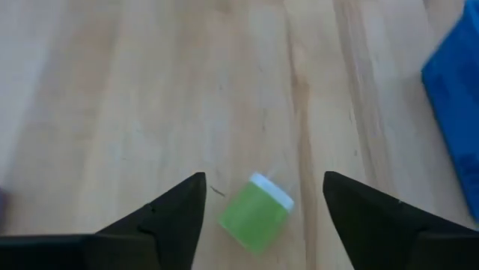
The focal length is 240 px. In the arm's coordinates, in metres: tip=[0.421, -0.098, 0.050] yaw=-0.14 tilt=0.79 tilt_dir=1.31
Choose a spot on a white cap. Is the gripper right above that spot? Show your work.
White cap: pixel (272, 191)
Spot straight below the gripper: (255, 190)
Error right in the image ≈ 0.009 m
Error up in the image ≈ -0.001 m
Image right, in the arm's axes = (cos(yaw), sin(yaw)) = (cos(-0.14), sin(-0.14)) = (0.990, -0.140)
Image up, in the arm's axes = (-sin(yaw), cos(yaw)) = (0.140, 0.990)
Move = error right × image right + error up × image up = 0.009 × (0.990, -0.140) + (-0.001) × (0.140, 0.990) = (0.009, -0.002) m
Goal = tip + move = (0.421, -0.098) + (0.009, -0.002) = (0.430, -0.100) m
Distance to move = √(0.009² + (-0.002)²) = 0.009 m
Lined up (within 0.02 m)? 0.009 < 0.02, so yes
